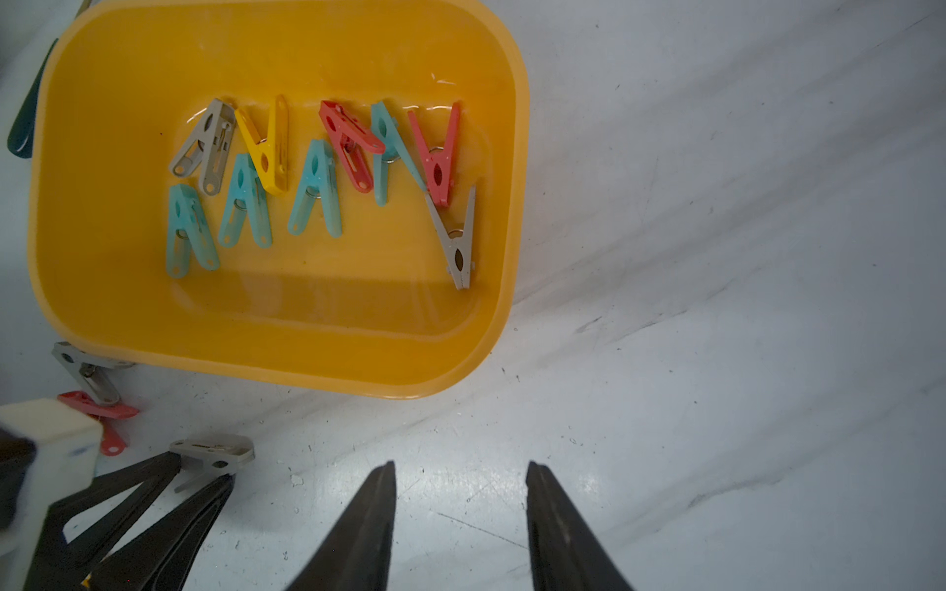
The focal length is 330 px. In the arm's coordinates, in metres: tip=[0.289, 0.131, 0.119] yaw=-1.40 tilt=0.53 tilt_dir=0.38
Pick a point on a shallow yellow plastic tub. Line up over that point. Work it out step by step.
Shallow yellow plastic tub: at (346, 314)
Where the gripper would land: (486, 395)
Gap right in the picture: about -0.087 m
Gap up in the picture: about 0.044 m
Picture right, in the arm's axes = (cos(yaw), sin(yaw)) = (cos(-1.40), sin(-1.40)) = (0.170, -0.985)
Picture up, in the arm's axes = (-sin(yaw), cos(yaw)) = (0.985, 0.170)
Move = gap right * picture right + gap up * picture up = -0.087 * (0.170, -0.985) + 0.044 * (0.985, 0.170) = (0.029, 0.093) m
New position = tip + move = (0.289, 0.131) + (0.029, 0.093) = (0.318, 0.224) m
Distance to move = sqrt(0.029^2 + 0.093^2) = 0.097 m
Already lined up (within 0.02 m)? 0.097 >= 0.02, so no
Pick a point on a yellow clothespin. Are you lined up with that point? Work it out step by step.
Yellow clothespin: at (267, 150)
Where the gripper would land: (486, 395)
Gap right in the picture: about -0.127 m
Gap up in the picture: about 0.135 m
Picture right, in the arm's axes = (cos(yaw), sin(yaw)) = (cos(-1.40), sin(-1.40)) = (0.170, -0.985)
Picture up, in the arm's axes = (-sin(yaw), cos(yaw)) = (0.985, 0.170)
Move = gap right * picture right + gap up * picture up = -0.127 * (0.170, -0.985) + 0.135 * (0.985, 0.170) = (0.111, 0.148) m
New position = tip + move = (0.289, 0.131) + (0.111, 0.148) = (0.400, 0.279) m
Distance to move = sqrt(0.111^2 + 0.148^2) = 0.185 m
Lined up (within 0.02 m)? 0.185 >= 0.02, so no
